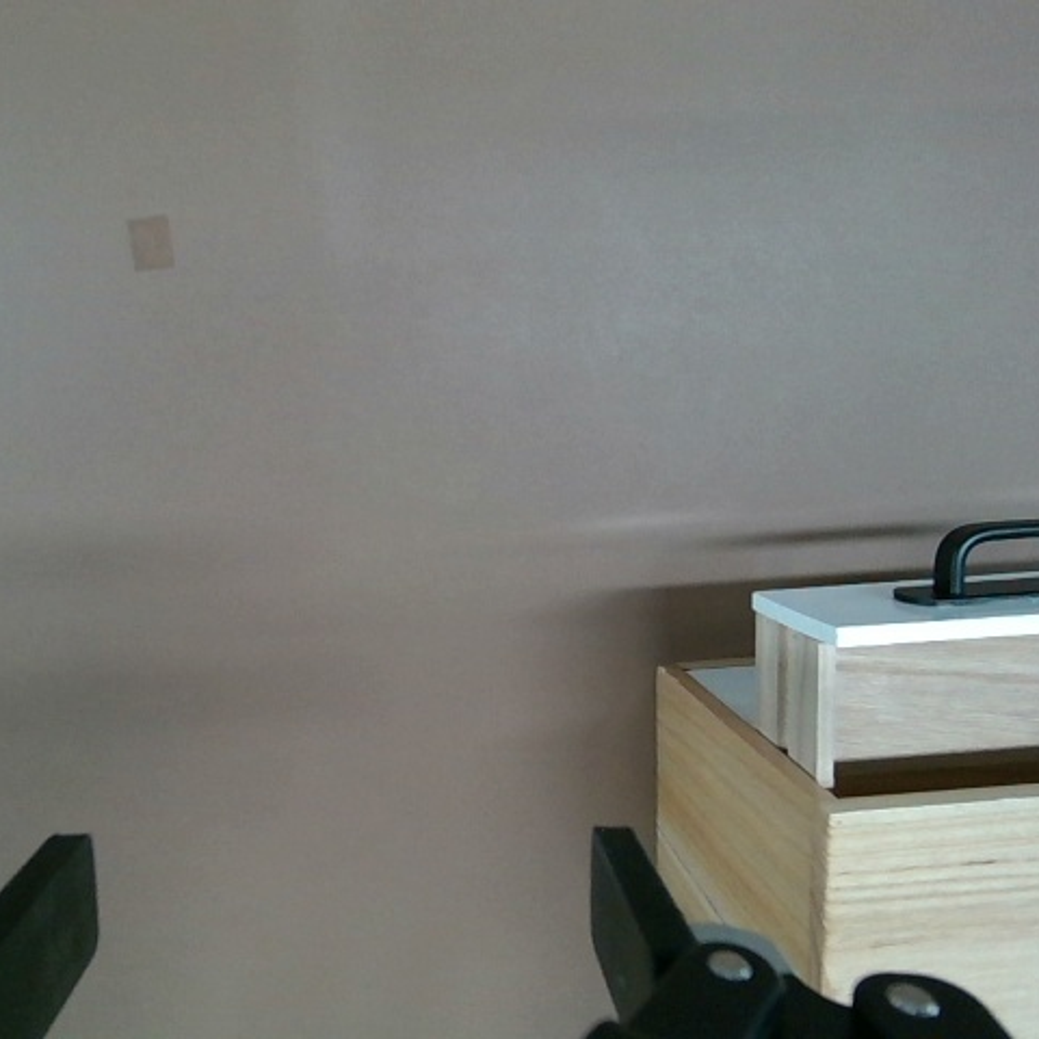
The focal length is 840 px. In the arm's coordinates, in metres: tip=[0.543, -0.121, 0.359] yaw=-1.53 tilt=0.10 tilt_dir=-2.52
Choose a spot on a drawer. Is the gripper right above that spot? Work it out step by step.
Drawer: pixel (923, 617)
Going straight down, the gripper lands at: (353, 531)
Offset right in the image ~ 0.249 m
Offset up in the image ~ -0.015 m
Image right, in the arm's axes = (cos(yaw), sin(yaw)) = (cos(-1.53), sin(-1.53)) = (0.041, -0.999)
Image up, in the arm's axes = (-sin(yaw), cos(yaw)) = (0.999, 0.041)
Move = offset right * image right + offset up * image up = 0.249 * (0.041, -0.999) + (-0.015) * (0.999, 0.041) = (-0.005, -0.249) m
New position = tip + move = (0.543, -0.121) + (-0.005, -0.249) = (0.538, -0.370) m
Length of the move = sqrt((-0.005)**2 + (-0.249)**2) = 0.249 m
Lined up (within 0.02 m)? 0.249 >= 0.02, so no
